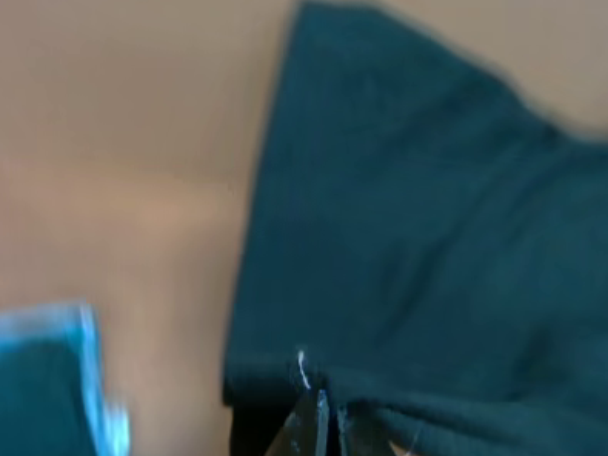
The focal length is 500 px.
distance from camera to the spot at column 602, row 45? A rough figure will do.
Its depth is about 0.46m.
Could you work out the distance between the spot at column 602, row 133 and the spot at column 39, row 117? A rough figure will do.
0.65m
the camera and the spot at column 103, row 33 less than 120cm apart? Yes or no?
yes
